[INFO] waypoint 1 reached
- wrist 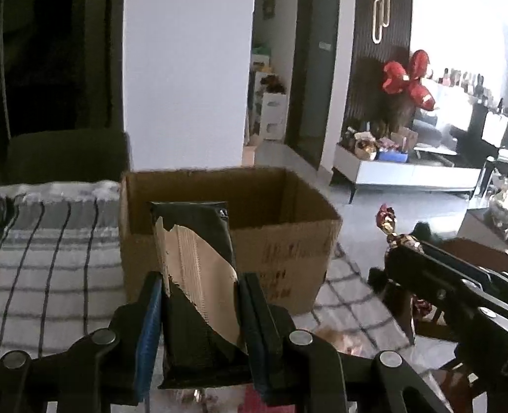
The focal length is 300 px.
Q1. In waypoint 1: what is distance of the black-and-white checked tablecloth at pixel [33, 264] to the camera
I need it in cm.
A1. 37.8 centimeters

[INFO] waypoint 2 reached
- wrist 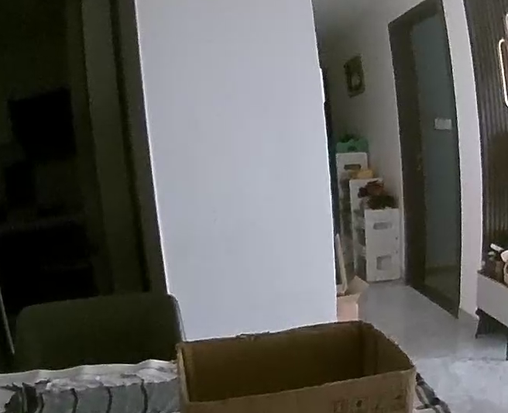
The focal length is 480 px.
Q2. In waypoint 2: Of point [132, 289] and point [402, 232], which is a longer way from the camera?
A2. point [402, 232]

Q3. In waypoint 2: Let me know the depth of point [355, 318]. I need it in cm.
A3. 214.9 centimeters

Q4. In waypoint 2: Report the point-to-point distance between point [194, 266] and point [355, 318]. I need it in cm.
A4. 92.3 centimeters

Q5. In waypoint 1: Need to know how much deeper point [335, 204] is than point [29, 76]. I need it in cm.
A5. 122.8 centimeters

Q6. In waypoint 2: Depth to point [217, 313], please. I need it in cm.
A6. 162.8 centimeters

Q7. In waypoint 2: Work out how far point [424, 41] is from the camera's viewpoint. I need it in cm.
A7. 311.8 centimeters

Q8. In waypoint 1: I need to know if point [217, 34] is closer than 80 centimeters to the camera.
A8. no

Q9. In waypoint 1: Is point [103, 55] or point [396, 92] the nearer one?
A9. point [103, 55]

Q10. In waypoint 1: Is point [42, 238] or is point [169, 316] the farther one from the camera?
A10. point [42, 238]

